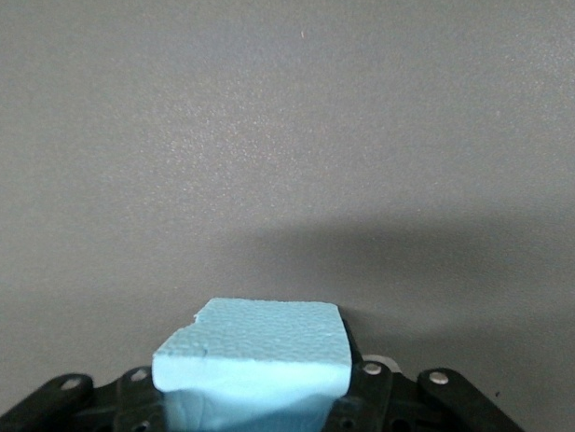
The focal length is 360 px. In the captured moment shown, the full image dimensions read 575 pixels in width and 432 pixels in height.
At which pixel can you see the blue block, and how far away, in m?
(260, 347), 0.106 m

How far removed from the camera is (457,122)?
0.144m

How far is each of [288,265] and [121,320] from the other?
0.079 m

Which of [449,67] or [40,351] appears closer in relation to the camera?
[449,67]

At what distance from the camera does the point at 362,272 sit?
0.492 ft

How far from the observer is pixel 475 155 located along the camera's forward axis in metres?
0.144

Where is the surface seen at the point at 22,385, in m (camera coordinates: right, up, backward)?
(-0.122, -0.078, -0.168)

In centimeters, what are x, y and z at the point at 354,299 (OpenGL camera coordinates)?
(2.8, -3.5, -15.1)

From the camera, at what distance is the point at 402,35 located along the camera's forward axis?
14.5 centimetres

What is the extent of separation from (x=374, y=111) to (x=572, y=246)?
96mm

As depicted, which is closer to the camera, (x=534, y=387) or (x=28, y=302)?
(x=534, y=387)

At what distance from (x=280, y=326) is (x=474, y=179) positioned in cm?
9.6

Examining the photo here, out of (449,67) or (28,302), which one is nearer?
(449,67)

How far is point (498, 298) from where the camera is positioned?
14.5 cm

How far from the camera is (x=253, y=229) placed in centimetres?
15.4

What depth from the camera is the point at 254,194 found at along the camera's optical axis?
15.3cm

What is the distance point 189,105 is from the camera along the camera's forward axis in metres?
0.155

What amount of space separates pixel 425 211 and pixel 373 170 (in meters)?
0.027
